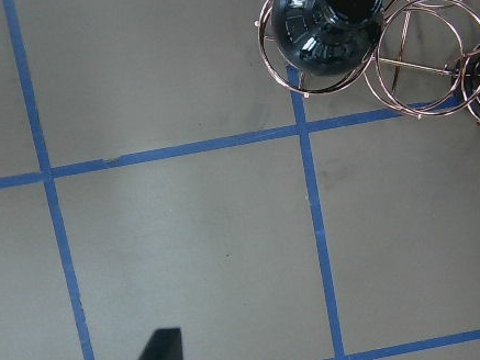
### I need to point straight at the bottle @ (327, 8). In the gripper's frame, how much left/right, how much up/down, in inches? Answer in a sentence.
The alignment correction needed for the bottle @ (327, 8) in the tool frame is 0.1 in to the right and 4.4 in up.

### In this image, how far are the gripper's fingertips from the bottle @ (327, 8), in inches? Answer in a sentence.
The distance from the fingertips to the bottle @ (327, 8) is 5.4 in.

